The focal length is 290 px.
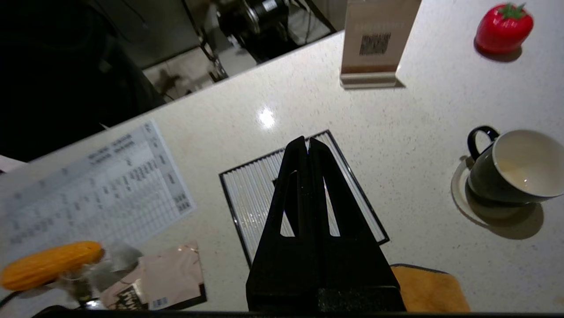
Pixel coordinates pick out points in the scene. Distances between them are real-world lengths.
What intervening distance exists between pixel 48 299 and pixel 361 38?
60.4 cm

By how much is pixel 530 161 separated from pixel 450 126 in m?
0.13

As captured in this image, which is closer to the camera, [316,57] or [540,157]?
[540,157]

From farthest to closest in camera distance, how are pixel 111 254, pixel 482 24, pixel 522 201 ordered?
pixel 482 24, pixel 111 254, pixel 522 201

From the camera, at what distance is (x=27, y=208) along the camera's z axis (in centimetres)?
47.9

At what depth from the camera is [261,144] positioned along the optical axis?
0.49 metres

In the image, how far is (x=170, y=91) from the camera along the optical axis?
5.282ft

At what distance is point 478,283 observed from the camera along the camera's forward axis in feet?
1.23

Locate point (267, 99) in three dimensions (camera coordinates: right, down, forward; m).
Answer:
(-0.028, -0.117, 0.528)

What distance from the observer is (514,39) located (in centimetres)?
47.3

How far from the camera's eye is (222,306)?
39.3 centimetres

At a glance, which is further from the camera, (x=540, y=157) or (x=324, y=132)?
(x=324, y=132)

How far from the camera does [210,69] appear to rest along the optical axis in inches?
64.52

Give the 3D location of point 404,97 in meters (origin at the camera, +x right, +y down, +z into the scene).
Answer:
(0.212, -0.114, 0.497)

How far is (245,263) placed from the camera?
1.354 ft

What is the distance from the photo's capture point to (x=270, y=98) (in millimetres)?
528

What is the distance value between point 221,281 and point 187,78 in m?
1.46

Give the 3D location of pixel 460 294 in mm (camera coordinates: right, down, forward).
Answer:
(216, 159, 346)

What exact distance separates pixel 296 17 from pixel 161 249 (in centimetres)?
139.3

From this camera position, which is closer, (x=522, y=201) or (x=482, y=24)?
(x=522, y=201)

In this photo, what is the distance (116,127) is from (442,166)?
22.54 inches

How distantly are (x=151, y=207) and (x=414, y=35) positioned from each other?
1.875ft

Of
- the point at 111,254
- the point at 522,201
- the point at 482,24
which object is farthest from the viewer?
the point at 482,24
